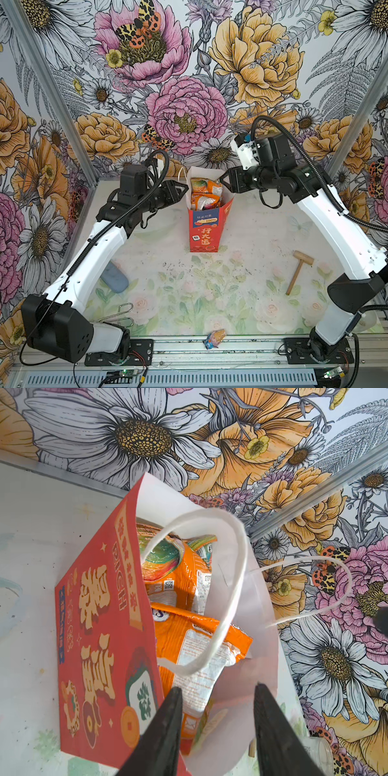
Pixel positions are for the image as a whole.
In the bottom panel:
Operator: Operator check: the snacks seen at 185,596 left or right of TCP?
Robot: Left
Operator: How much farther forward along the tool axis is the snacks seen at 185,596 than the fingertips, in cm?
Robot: About 15.3 centimeters
